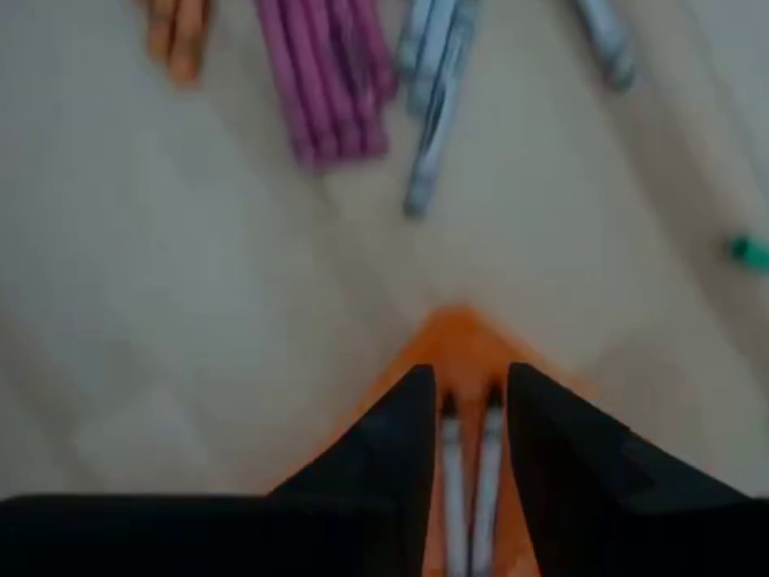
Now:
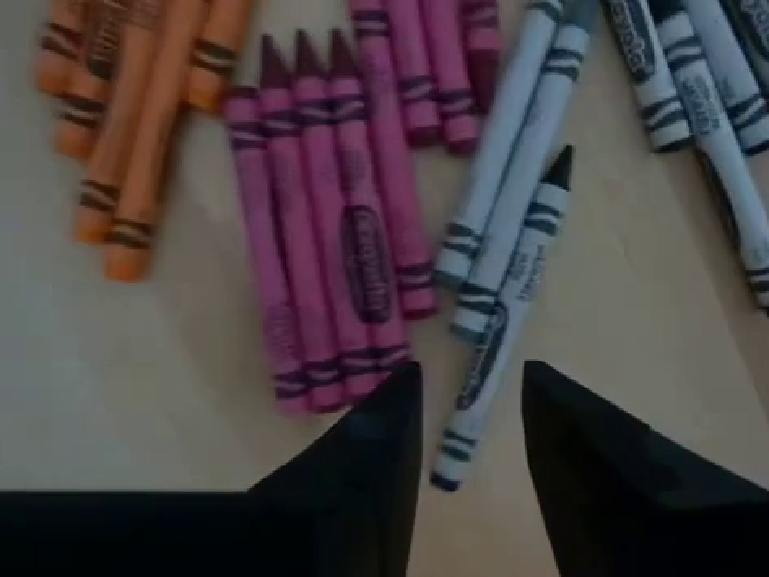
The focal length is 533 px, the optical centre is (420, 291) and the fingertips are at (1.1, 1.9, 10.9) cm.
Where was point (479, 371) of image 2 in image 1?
[429, 129]
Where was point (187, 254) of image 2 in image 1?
[225, 63]
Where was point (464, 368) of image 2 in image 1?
[420, 133]
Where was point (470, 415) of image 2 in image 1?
[427, 160]
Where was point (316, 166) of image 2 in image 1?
out of view
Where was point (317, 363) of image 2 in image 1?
[320, 129]
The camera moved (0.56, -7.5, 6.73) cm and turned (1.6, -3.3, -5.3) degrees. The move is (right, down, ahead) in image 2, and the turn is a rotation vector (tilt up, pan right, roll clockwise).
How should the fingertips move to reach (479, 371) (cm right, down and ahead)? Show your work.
Match in image 1: (429, 129)
Lens distortion: small
Corrected for the turn = (429, 129) rotated by (-1.6, 3.3, 5.3) degrees = (474, 148)
Disparity in y = 148 - 371 = -223 px
Pixels from centre = 148 - 291 = -143 px
Depth = (focal length · move down - pixels from centre · move ahead) / disparity = (533 · (-7.5) - (-143) · 6.73) / (-223) = (-3997.5 - (-962.39)) / (-223) = -3035.11 / (-223) = 13.6 cm
Right of the camera = (x - centre x) · depth / focal length = (479 - 420) · 13.6 / 533 = 1.5 cm
Down from the camera = (y - centre y) · depth / focal length = (371 - 291) · 13.6 / 533 = 2.0 cm
Offset = (right, down, depth) - fingertips = (1.5, 2.0, 13.6) - (1.1, 1.9, 10.9) = (0.4, 0.1, 2.7) cm
If I closed now, would that point be between the fingertips? no
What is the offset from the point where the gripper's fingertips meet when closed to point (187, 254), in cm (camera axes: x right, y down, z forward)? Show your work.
Match in image 1: (225, 63)
Lens distortion: small
Corrected for the turn = (225, 63) rotated by (-1.6, 3.3, 5.3) degrees = (282, 69)
Disparity in y = 69 - 254 = -185 px
Pixels from centre = 69 - 291 = -222 px
Depth = (focal length · move down - pixels from centre · move ahead) / disparity = (533 · (-7.5) - (-222) · 6.73) / (-185) = (-3997.5 - (-1494.06)) / (-185) = -2503.44 / (-185) = 13.5 cm
Right of the camera = (x - centre x) · depth / focal length = (187 - 420) · 13.5 / 533 = -5.9 cm
Down from the camera = (y - centre y) · depth / focal length = (254 - 291) · 13.5 / 533 = -0.9 cm
Offset = (right, down, depth) - fingertips = (-5.9, -0.9, 13.5) - (1.1, 1.9, 10.9) = (-7.0, -2.8, 2.6) cm
If I closed now, would that point be between the fingertips? no
